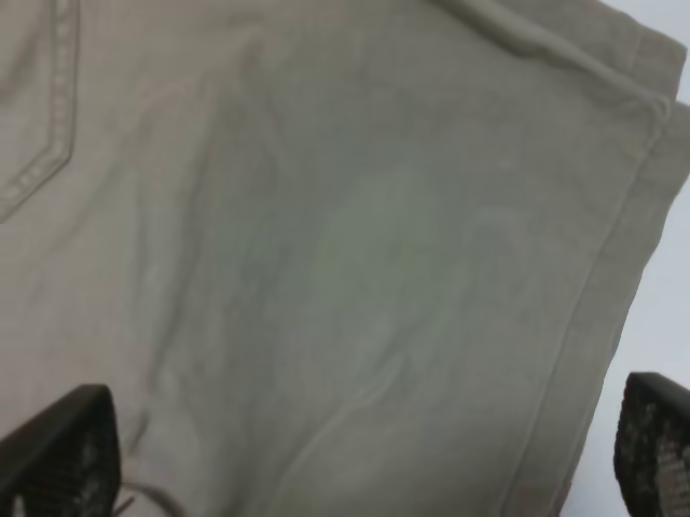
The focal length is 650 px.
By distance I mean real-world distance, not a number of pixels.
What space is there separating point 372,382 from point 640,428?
0.172m

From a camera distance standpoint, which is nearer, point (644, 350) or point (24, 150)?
point (24, 150)

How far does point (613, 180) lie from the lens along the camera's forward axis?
0.934 feet

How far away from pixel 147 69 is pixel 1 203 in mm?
70

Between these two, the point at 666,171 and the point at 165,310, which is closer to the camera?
the point at 165,310

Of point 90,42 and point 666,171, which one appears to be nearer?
point 90,42

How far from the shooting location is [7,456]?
0.273 feet

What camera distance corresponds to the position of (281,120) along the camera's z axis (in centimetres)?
24.9

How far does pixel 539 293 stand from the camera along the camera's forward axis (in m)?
0.284

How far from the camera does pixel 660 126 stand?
28.7cm

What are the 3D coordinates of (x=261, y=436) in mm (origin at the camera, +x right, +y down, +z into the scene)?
(-34, 71, 265)

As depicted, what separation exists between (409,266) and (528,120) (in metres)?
0.078

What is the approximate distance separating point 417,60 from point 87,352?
16.6 cm

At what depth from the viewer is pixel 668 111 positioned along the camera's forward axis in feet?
0.941

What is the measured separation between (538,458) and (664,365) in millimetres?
73

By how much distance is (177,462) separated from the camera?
0.847 ft

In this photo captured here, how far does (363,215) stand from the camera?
0.261 m

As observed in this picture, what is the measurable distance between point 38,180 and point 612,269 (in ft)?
0.771

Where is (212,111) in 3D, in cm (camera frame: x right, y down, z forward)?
(-5.0, -5.5, 24.3)

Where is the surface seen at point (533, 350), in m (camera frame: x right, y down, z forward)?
(0.081, 0.040, 0.287)

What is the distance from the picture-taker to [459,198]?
10.61 inches
